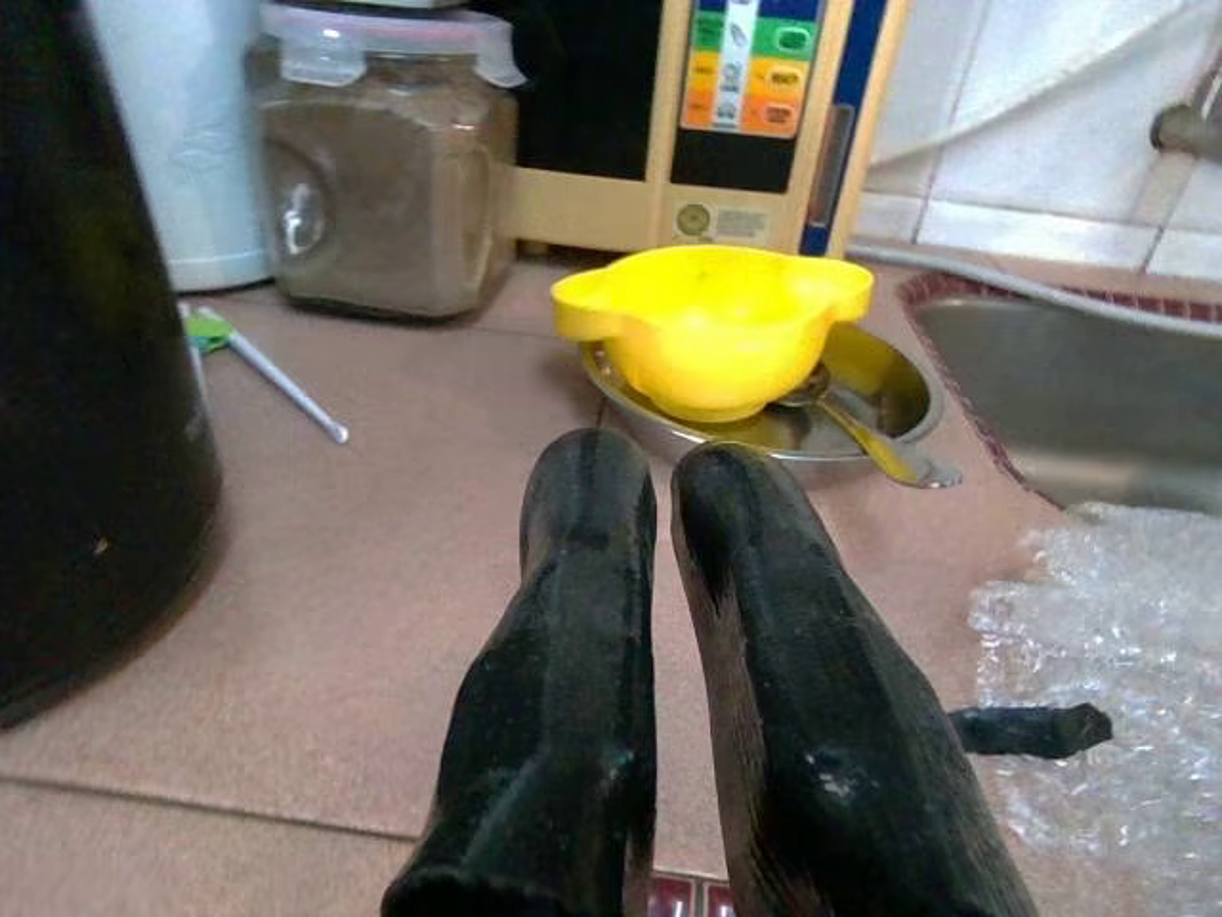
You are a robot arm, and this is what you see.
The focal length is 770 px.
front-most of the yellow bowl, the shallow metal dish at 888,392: yellow bowl
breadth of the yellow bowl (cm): 11.0
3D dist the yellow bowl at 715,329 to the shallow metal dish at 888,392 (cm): 10.9
